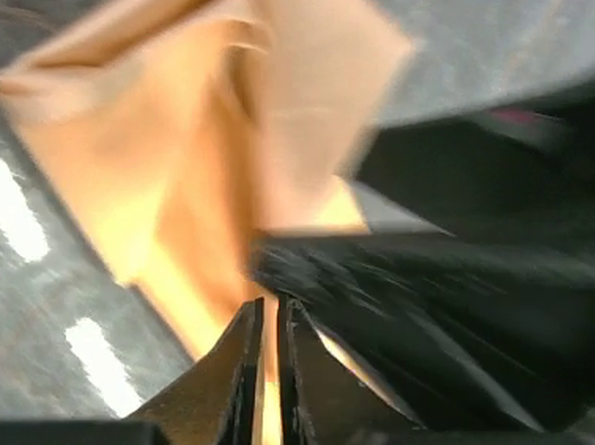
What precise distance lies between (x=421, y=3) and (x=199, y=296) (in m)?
0.171

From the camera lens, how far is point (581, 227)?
12.2 centimetres

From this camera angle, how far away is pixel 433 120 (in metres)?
0.195

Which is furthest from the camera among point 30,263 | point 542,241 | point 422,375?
point 30,263

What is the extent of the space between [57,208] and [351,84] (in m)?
0.099

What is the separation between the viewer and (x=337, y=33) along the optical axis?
7.48 inches

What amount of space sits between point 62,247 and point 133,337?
5.3cm

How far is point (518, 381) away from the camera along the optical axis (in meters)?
0.135

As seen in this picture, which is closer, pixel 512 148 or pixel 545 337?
pixel 545 337

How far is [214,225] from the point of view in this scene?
21.8cm

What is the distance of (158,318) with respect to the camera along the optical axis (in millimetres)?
234

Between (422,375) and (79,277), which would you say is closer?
(422,375)

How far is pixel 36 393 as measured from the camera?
204 mm

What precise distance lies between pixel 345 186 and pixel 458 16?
116 millimetres

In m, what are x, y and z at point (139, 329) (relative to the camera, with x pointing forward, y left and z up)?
(0.229, 0.059, -0.040)

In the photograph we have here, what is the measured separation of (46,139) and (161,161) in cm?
3.3

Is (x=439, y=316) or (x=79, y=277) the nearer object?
(x=439, y=316)

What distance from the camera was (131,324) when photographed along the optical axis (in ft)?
0.739

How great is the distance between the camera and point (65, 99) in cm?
15.0

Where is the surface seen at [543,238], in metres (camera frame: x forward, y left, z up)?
(0.123, -0.049, -0.003)

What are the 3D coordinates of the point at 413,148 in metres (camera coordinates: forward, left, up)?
(0.200, -0.037, 0.024)

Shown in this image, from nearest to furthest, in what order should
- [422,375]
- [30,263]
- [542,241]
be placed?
[542,241]
[422,375]
[30,263]

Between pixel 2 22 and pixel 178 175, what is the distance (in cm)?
6.8
